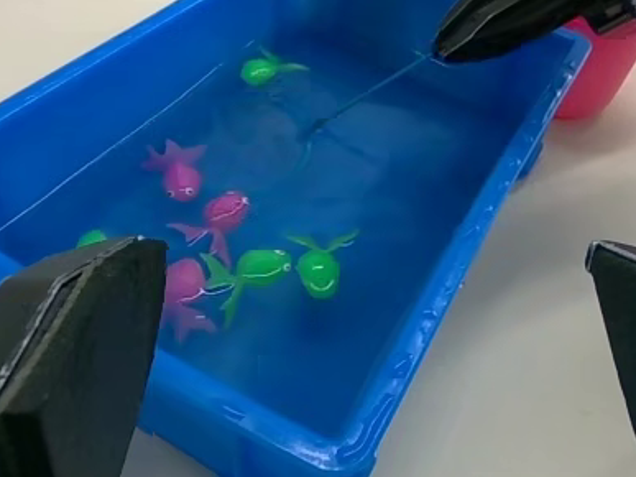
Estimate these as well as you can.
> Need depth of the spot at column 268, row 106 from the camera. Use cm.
36.2
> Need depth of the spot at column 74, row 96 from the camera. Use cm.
27.0
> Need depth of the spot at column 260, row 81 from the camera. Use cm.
37.3
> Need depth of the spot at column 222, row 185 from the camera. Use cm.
31.1
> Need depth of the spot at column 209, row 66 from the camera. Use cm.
34.9
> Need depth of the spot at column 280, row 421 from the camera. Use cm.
17.7
